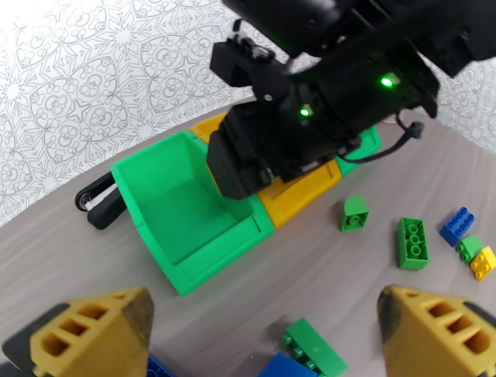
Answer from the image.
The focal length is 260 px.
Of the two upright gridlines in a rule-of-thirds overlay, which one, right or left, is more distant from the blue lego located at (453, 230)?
Left.
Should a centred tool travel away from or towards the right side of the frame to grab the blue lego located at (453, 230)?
Towards.
